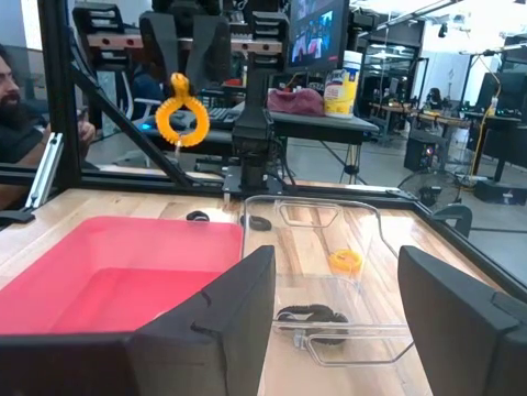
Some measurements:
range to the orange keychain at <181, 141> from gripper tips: 0.235 metres.
